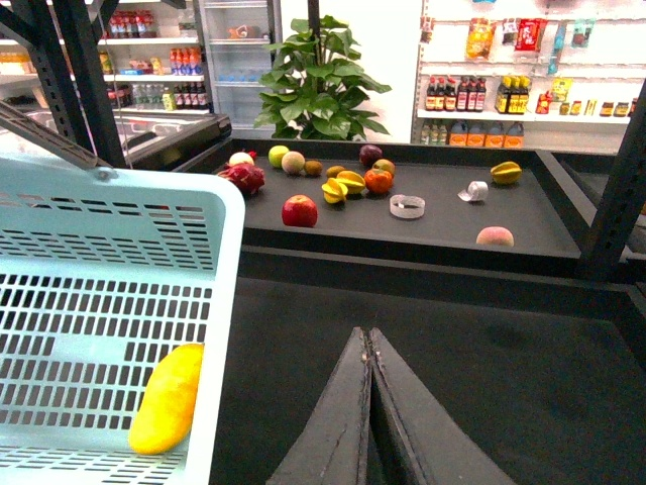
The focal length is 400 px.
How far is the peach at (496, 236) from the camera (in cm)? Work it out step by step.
Real size ~ 7.5 cm
Edge pixels: (478, 235), (513, 237)
Apparent size = sqrt((513 - 478)**2 + (237 - 235)**2) = 35 px
Depth = focal length * real size / apparent size = 400 * 7.5 / 35 = 85.7 cm
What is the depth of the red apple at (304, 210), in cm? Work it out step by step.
Real size ~ 9.1 cm
Edge pixels: (282, 209), (317, 212)
Apparent size = sqrt((317 - 282)**2 + (212 - 209)**2) = 35 px
Depth = focal length * real size / apparent size = 400 * 9.1 / 35 = 104.0 cm
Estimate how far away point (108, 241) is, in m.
0.466
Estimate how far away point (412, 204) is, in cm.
112.2
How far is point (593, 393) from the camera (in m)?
0.596
